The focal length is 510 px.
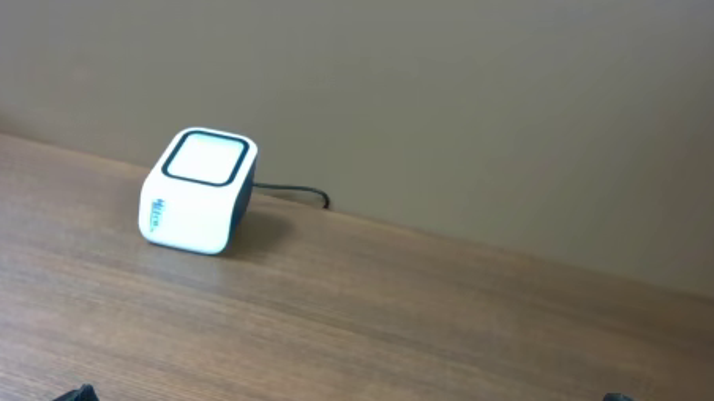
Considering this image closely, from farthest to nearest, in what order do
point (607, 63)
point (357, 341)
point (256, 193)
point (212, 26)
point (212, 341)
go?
point (256, 193)
point (212, 26)
point (607, 63)
point (357, 341)
point (212, 341)

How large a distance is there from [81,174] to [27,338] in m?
0.309

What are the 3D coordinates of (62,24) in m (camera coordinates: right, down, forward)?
(-0.356, -0.213, 0.621)

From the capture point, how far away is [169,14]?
0.595 metres

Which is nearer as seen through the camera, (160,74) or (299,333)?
(299,333)

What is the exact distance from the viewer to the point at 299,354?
1.256ft

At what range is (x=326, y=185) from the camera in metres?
0.639

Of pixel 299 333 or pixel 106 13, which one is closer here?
pixel 299 333

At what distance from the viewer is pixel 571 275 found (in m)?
0.595

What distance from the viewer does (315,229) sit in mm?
585

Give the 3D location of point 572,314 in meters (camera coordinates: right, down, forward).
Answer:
(0.216, 0.115, 0.511)

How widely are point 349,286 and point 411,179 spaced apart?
7.25 inches

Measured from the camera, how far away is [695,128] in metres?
0.543

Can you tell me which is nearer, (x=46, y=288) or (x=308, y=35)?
(x=46, y=288)

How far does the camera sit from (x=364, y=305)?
0.461 metres

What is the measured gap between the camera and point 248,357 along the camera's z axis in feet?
1.211

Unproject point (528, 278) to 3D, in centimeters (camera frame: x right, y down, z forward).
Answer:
(19.0, 8.7, 56.7)

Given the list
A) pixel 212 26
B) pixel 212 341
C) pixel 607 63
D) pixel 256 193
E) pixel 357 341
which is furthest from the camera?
pixel 256 193

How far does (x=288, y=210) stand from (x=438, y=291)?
212mm

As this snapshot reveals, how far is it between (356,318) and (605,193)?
1.097ft

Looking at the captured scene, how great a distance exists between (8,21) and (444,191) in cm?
57.4

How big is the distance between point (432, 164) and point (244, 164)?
0.220 meters

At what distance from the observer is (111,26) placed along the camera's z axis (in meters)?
0.611
